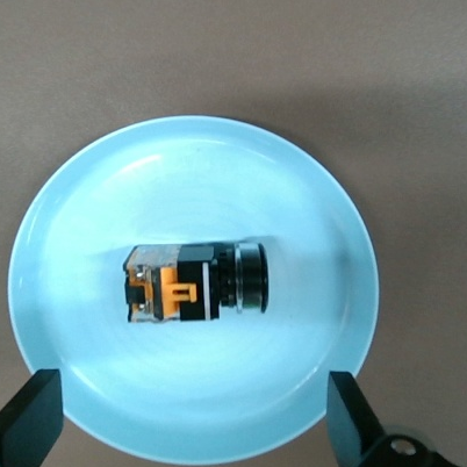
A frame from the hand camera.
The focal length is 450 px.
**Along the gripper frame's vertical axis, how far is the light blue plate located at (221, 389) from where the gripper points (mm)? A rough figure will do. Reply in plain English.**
The gripper should go 38 mm down.

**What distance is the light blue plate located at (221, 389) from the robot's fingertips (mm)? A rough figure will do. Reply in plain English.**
Distance from the fingertips to the light blue plate located at (221, 389): 94 mm.

